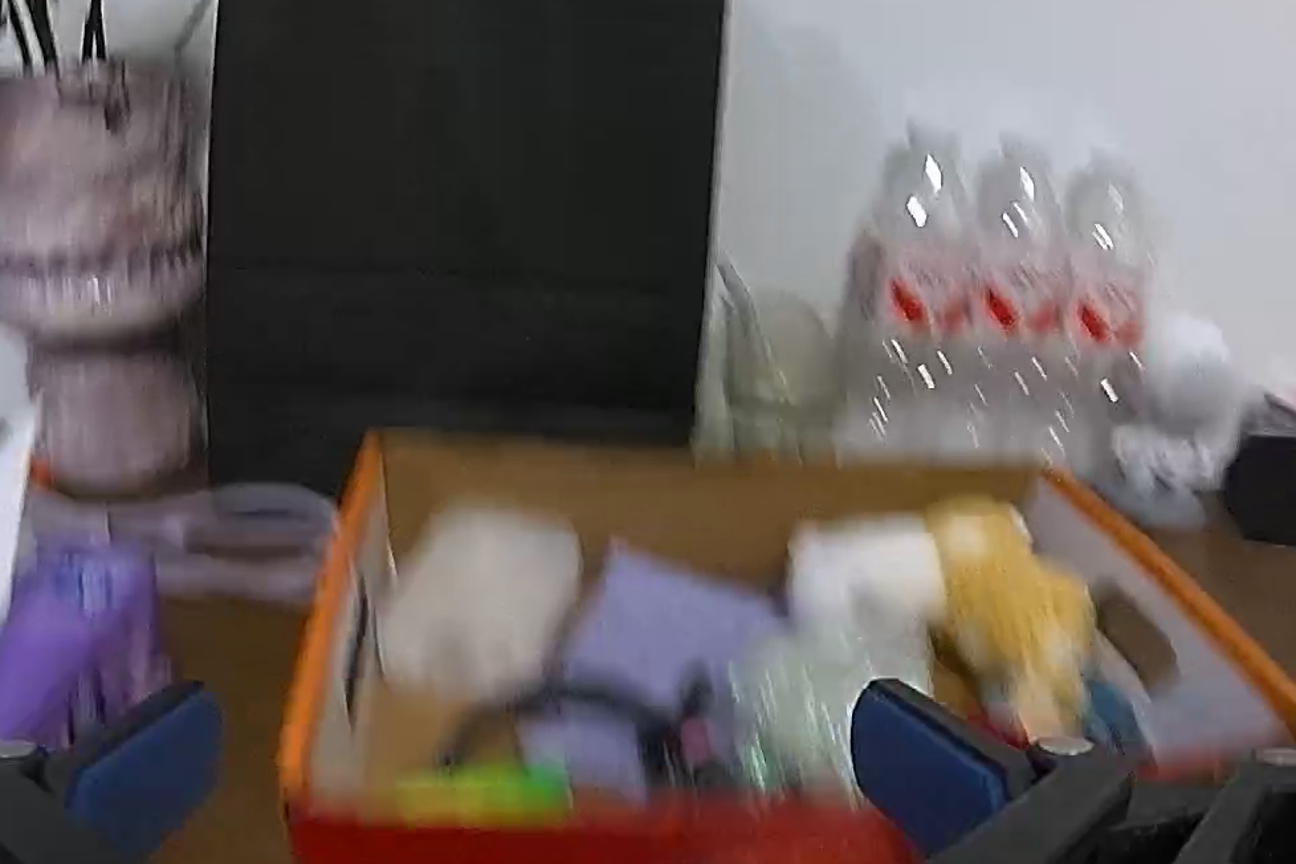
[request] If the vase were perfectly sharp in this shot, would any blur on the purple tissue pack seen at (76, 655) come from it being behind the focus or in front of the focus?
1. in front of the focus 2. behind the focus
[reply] 1
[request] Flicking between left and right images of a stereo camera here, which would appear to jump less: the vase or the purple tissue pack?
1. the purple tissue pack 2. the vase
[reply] 2
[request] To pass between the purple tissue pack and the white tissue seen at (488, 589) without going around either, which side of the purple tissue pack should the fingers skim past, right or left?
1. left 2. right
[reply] 2
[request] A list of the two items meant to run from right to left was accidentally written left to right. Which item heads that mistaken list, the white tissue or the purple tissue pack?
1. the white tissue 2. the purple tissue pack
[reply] 2
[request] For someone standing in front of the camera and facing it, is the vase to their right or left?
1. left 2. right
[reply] 2
